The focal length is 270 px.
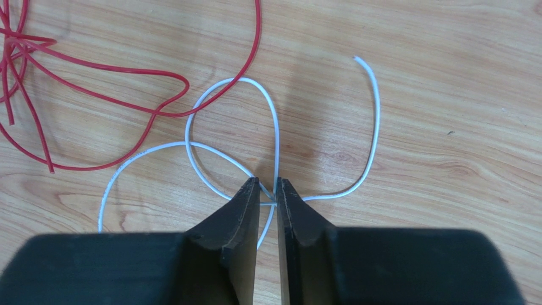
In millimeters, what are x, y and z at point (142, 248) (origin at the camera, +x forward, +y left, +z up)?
(32, 15, -12)

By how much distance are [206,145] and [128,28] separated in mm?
69

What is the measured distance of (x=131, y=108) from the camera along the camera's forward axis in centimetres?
14.5

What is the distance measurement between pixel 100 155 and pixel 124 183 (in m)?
0.020

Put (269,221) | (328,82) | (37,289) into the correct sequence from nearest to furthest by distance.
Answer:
1. (37,289)
2. (328,82)
3. (269,221)

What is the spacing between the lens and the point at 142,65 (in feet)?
0.454

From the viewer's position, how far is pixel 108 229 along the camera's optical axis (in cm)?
16.7

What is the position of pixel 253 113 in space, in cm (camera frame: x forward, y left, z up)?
(14.2, 0.7, 2.0)

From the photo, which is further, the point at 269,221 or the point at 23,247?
the point at 269,221

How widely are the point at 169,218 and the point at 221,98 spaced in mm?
78

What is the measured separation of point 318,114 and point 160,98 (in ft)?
0.271

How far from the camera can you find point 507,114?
0.445 feet

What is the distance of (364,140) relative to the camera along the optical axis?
0.143 metres

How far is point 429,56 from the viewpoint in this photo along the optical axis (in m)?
0.130

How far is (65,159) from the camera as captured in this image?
15.5 cm

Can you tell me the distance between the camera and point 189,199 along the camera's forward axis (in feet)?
0.518

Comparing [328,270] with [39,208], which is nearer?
[328,270]

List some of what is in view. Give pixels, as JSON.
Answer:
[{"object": "white cable", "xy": [277, 127]}]
